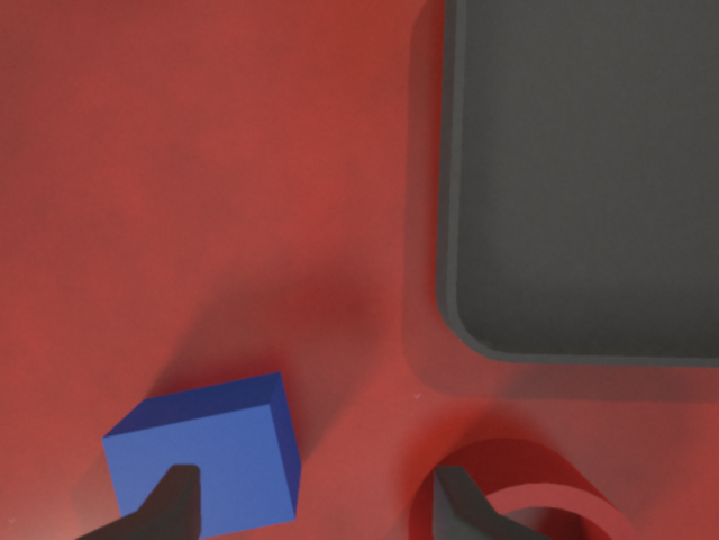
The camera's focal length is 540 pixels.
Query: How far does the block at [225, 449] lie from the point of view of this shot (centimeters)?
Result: 21.9
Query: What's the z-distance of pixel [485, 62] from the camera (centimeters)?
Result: 25.9
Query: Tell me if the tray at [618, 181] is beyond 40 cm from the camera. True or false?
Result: False.
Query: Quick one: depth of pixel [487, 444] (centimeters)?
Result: 27.1
